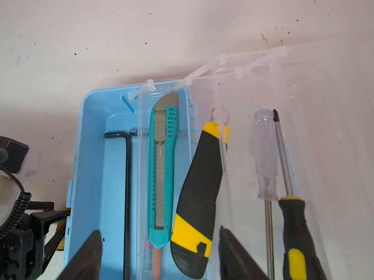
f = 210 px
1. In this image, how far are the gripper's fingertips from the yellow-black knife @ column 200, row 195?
12.2 centimeters
